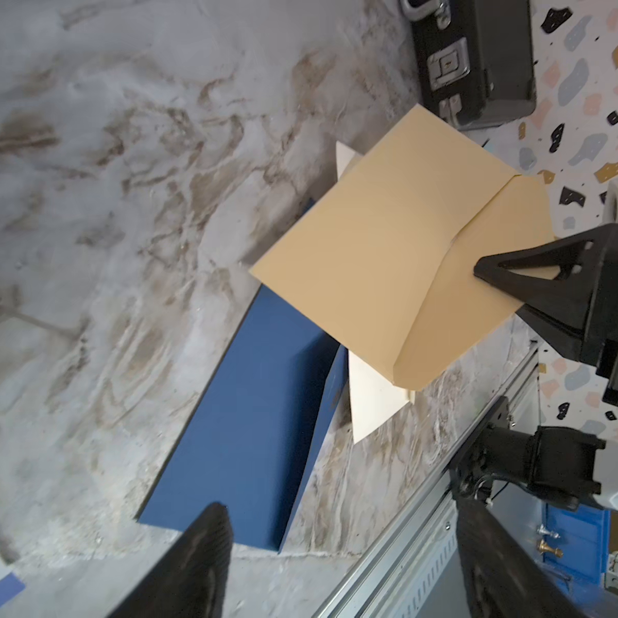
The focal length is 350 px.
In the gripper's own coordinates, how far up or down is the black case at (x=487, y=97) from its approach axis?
Up by 0.118 meters.
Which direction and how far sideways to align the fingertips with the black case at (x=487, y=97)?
Right by 0.138 meters.
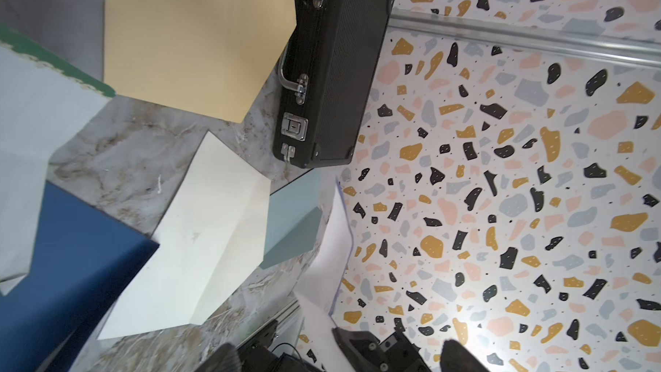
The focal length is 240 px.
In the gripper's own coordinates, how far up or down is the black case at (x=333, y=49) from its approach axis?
Up by 0.124 meters.
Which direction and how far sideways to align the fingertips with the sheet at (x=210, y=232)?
Left by 0.166 meters.
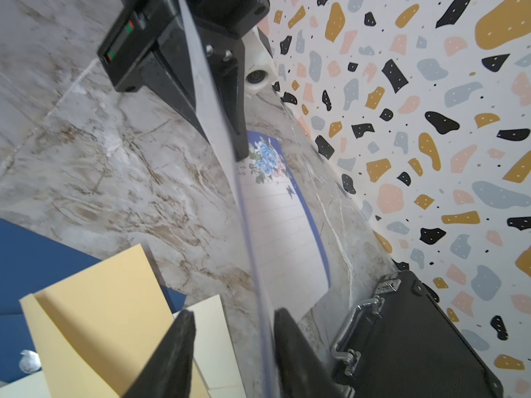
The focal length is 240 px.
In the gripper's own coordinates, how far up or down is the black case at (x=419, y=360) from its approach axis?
Down by 0.251 meters.
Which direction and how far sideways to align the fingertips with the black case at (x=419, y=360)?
Right by 0.247 meters.
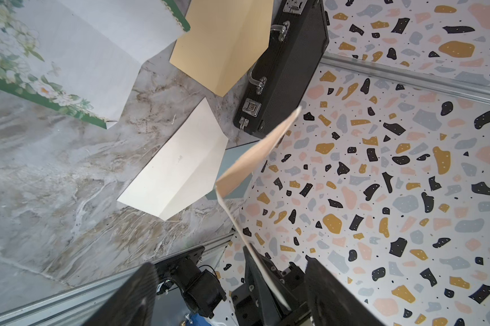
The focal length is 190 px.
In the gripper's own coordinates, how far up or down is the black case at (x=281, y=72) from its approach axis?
Up by 0.066 meters.
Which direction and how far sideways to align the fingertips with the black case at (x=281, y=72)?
Right by 0.102 meters.
